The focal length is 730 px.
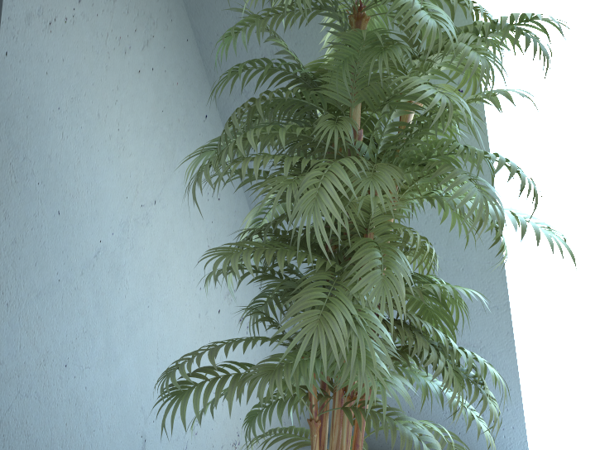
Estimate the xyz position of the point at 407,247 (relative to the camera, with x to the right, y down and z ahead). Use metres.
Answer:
(0.32, 0.07, 2.19)

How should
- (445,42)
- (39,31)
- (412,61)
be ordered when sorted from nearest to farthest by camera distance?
(445,42) → (412,61) → (39,31)

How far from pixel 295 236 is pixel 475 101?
1.87 feet

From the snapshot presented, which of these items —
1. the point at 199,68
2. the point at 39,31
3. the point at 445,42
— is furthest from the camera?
the point at 199,68

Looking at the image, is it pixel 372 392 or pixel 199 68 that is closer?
pixel 372 392

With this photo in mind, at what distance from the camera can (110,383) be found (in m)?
2.63

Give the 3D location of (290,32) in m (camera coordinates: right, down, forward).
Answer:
(-0.04, -0.70, 2.67)

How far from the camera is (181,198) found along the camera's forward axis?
9.49 ft

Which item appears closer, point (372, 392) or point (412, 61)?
point (372, 392)

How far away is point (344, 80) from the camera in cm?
176

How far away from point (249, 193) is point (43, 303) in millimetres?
1149

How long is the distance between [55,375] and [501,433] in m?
1.98

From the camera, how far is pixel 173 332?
291 cm

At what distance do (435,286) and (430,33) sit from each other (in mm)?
713

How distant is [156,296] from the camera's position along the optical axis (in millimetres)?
2808

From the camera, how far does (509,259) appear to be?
284cm

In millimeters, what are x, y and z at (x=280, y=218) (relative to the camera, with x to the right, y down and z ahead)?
(-48, -16, 1848)

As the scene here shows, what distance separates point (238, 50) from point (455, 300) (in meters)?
1.37

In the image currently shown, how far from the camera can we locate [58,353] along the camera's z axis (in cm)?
241

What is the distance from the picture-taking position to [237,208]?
3.22 m

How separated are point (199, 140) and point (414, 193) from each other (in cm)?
126

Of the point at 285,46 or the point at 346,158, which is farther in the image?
the point at 285,46

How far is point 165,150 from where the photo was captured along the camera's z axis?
279 centimetres
